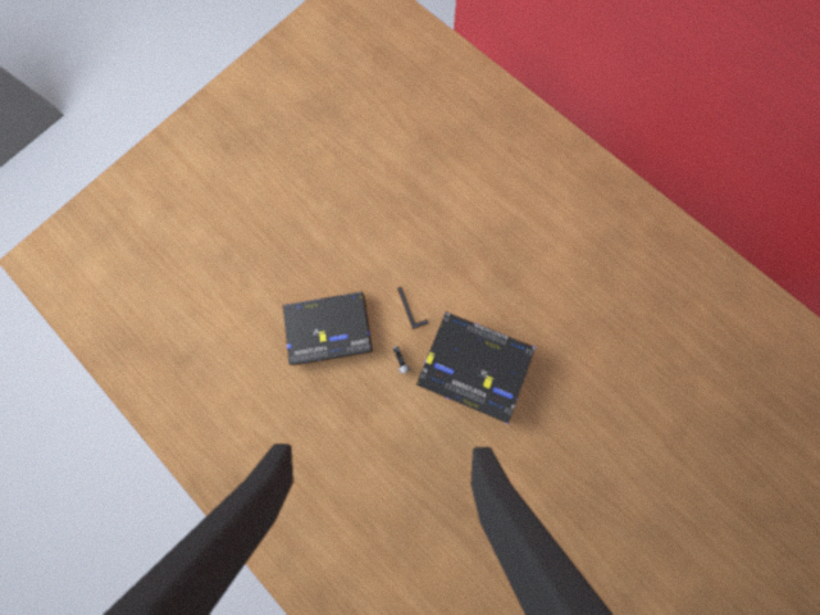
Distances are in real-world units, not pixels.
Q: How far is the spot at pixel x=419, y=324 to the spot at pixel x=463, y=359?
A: About 6.2 centimeters.
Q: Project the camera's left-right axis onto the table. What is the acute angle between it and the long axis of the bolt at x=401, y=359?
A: About 68 deg.
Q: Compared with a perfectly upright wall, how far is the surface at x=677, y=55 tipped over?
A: About 0 deg.
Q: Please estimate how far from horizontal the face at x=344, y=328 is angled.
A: About 0 deg.
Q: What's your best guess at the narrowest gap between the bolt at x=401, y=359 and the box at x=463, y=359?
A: About 1.1 centimeters.
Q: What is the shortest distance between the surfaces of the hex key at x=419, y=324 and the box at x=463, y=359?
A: About 1.1 centimeters.
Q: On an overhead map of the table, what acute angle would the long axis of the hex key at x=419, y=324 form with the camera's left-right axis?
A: About 70 deg.
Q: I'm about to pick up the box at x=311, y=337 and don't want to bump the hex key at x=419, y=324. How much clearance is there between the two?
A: About 3.6 centimeters.
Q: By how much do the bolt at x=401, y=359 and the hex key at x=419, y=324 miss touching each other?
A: About 2.2 centimeters.
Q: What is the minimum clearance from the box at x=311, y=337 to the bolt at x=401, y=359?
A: About 2.1 centimeters.
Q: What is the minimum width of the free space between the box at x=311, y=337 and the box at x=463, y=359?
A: About 5.5 centimeters.
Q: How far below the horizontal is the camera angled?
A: About 79 deg.
